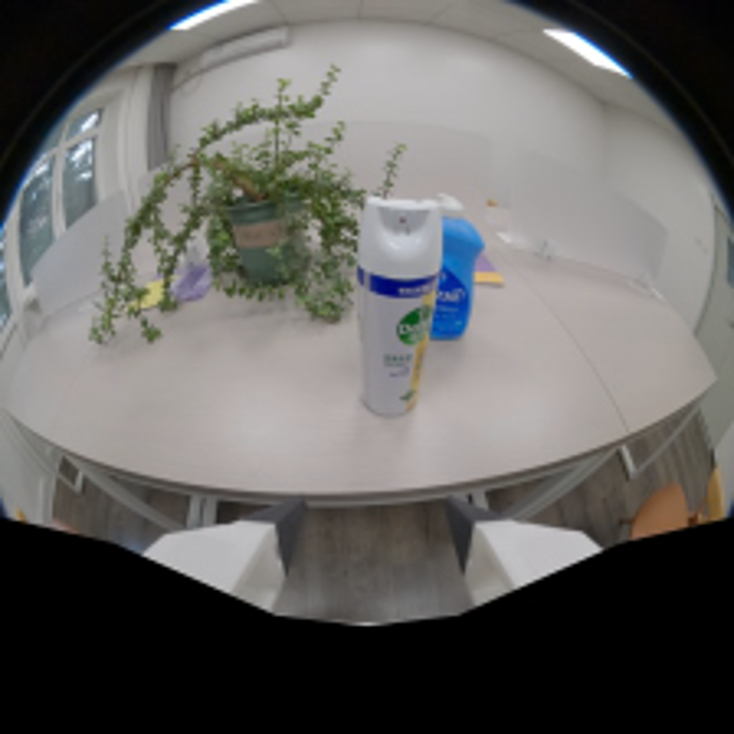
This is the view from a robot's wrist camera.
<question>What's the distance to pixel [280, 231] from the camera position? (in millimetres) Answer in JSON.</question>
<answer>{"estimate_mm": 423}</answer>
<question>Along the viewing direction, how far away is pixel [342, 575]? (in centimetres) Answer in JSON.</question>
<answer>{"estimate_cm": 77}</answer>
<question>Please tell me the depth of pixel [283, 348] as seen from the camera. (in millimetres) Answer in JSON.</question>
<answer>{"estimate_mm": 384}</answer>
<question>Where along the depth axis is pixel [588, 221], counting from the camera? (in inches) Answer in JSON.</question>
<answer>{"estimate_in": 24}</answer>
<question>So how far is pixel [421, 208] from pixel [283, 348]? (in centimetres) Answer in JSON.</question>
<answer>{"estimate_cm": 28}</answer>
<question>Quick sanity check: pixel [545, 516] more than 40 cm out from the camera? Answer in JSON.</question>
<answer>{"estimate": true}</answer>
